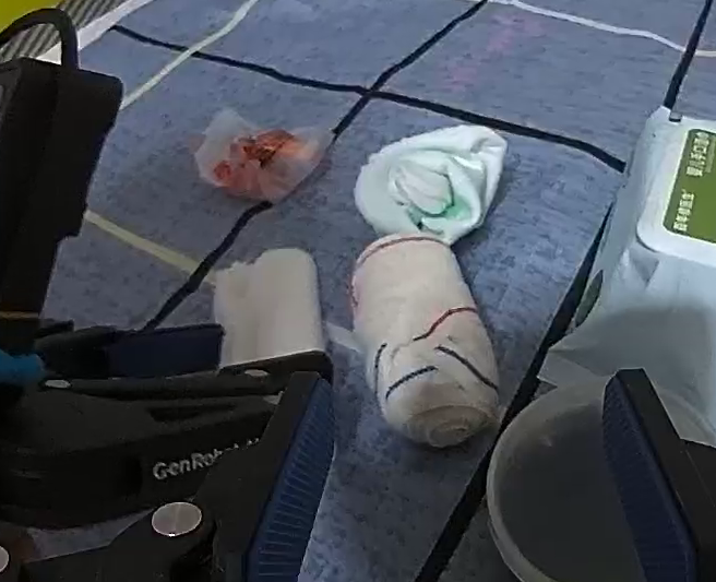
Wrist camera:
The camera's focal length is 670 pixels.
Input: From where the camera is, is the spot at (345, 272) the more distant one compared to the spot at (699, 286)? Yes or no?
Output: Yes.
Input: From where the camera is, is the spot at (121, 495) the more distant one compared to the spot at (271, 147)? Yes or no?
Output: No.
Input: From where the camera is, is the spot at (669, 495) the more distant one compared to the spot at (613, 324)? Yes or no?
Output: No.
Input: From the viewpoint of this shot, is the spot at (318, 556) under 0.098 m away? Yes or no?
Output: No.
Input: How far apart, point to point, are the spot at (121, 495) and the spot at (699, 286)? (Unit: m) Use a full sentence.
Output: The estimated distance from the spot at (699, 286) to the spot at (121, 495) is 0.176 m.
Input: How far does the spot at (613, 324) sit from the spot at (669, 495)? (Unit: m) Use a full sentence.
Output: The spot at (669, 495) and the spot at (613, 324) sit about 0.134 m from each other.
